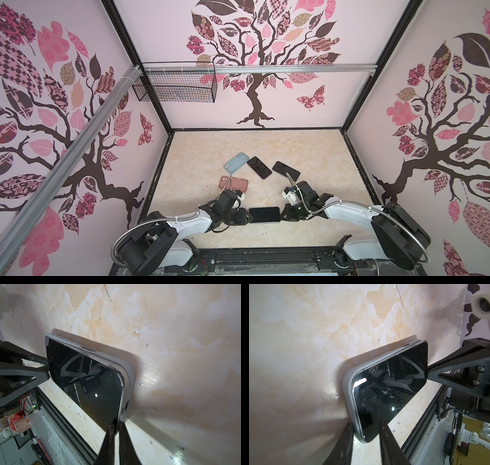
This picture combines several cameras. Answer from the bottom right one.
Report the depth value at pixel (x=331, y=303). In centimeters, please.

6.9

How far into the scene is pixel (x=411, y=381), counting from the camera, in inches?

5.4

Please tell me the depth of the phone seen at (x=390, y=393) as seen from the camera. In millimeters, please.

110

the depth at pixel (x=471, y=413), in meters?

0.315

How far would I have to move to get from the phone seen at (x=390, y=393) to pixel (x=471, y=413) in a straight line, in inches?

14.2

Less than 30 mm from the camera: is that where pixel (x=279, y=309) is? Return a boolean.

False

